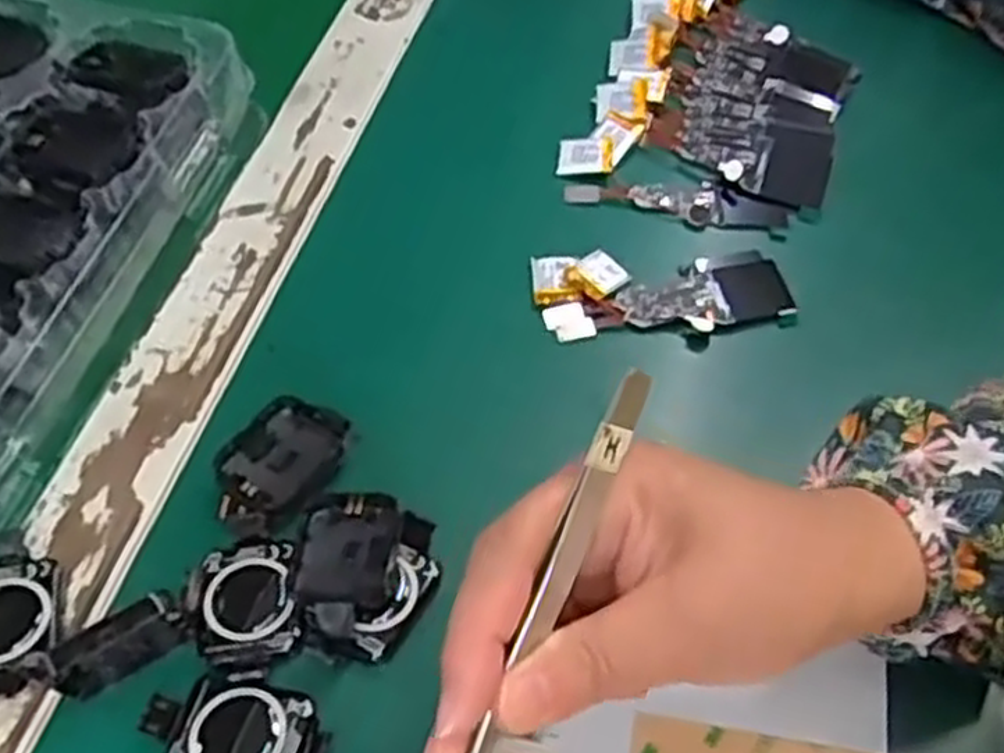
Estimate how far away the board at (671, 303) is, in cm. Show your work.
Endpoints: (533, 300), (792, 293)
Physical size ≈ 10.7 cm
Size in the image = √((792 − 533)² + (300 − 293)²) = 259 px
Focal length ≈ 1000 px
Depth = focal length × physical size / size in the image = 1000 × 10.7 / 259 = 41.3 cm
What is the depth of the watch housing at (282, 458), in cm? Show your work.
Endpoints: (224, 527), (340, 414)
Physical size ≈ 5.7 cm
Size in the image = √((340 − 224)² + (527 − 414)²) = 162 px
Depth = focal length × physical size / size in the image = 1000 × 5.7 / 162 = 35.2 cm
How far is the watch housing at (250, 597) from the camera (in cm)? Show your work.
Endpoints: (243, 544), (243, 668)
Physical size ≈ 4.1 cm
Size in the image = 668 − 544 = 124 px
Depth = focal length × physical size / size in the image = 1000 × 4.1 / 124 = 33.1 cm
